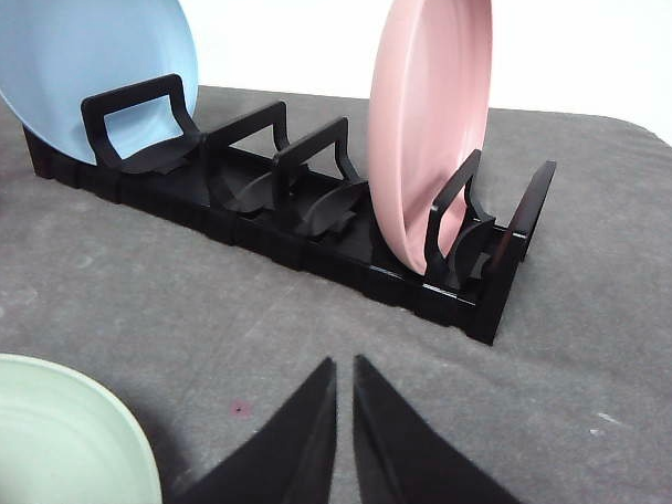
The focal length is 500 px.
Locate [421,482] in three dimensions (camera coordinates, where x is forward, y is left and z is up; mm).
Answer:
(71, -12, -33)

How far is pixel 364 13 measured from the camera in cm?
64.8

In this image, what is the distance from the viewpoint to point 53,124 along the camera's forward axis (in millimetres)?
393

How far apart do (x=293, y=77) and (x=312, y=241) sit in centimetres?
41.4

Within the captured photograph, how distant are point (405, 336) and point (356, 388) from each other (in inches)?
8.03

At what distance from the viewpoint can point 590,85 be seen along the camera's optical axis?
0.682m

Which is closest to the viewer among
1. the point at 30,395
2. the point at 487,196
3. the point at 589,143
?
the point at 30,395

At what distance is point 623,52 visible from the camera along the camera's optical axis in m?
0.655

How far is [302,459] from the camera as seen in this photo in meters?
0.078

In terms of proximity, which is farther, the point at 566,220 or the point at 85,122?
the point at 566,220

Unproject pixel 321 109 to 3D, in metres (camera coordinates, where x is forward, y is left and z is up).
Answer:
(0.647, 0.019, 0.184)

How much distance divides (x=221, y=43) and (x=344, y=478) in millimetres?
602

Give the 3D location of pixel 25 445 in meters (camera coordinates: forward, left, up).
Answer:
(0.217, 0.133, -0.084)

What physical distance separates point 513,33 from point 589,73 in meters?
0.120

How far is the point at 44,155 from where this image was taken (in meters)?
0.421

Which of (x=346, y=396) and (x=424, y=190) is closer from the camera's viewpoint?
(x=346, y=396)

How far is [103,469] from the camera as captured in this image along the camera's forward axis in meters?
0.208

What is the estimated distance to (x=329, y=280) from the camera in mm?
346

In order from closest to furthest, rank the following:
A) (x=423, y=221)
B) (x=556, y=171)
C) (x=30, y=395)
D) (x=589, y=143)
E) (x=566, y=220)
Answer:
(x=30, y=395)
(x=423, y=221)
(x=566, y=220)
(x=556, y=171)
(x=589, y=143)

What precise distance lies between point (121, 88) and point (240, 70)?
0.304 meters

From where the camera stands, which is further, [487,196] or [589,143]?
[589,143]

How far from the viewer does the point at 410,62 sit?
231 mm

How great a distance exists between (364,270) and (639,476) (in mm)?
182
